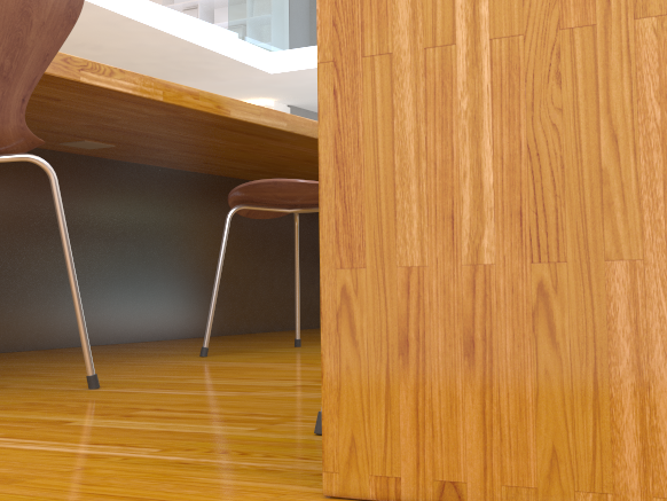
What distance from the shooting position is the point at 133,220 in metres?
3.18

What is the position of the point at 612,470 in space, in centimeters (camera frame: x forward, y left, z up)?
(62, -17, -13)

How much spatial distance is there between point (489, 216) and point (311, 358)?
162 cm

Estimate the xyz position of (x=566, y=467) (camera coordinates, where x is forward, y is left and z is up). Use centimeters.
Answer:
(64, -15, -14)

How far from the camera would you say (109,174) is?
3091mm

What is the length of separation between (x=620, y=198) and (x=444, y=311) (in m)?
0.14

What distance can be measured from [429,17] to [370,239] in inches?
6.3

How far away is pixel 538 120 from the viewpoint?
652mm

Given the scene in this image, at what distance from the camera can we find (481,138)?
2.20ft

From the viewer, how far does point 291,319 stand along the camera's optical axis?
3939 mm

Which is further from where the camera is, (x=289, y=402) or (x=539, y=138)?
(x=289, y=402)

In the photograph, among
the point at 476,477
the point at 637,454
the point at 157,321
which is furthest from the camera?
the point at 157,321

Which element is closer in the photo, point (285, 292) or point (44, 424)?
point (44, 424)

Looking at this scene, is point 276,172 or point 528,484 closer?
point 528,484

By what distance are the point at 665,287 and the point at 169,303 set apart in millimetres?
2804

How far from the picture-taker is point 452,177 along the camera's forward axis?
0.68m

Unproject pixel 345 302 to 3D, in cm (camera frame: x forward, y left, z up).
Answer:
(72, -1, -4)

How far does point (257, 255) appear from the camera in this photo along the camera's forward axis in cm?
375

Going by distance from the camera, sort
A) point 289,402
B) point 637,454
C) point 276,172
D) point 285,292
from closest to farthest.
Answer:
point 637,454, point 289,402, point 276,172, point 285,292

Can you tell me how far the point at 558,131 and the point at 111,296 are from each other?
2.58 m

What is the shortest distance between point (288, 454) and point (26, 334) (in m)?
2.03

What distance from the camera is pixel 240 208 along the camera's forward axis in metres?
2.44

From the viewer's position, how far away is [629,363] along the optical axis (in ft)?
2.03
